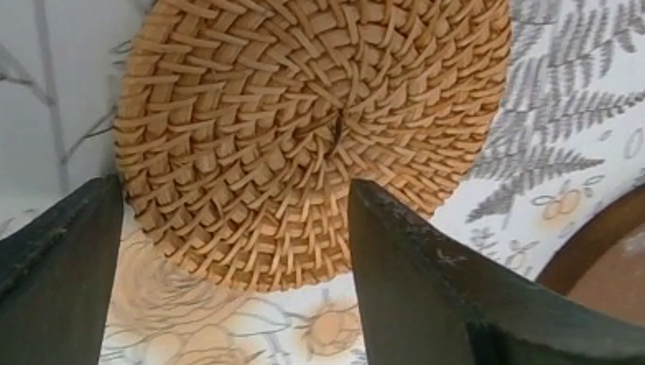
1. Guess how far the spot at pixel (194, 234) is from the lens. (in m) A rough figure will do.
0.16
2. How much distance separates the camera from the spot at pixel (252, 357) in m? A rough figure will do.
0.20
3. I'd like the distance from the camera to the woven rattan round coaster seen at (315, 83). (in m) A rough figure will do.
0.15
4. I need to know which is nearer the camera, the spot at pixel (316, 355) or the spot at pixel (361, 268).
spot at pixel (361, 268)
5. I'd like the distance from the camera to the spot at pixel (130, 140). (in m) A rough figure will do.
0.14
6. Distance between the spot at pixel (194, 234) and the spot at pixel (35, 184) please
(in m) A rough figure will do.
0.04
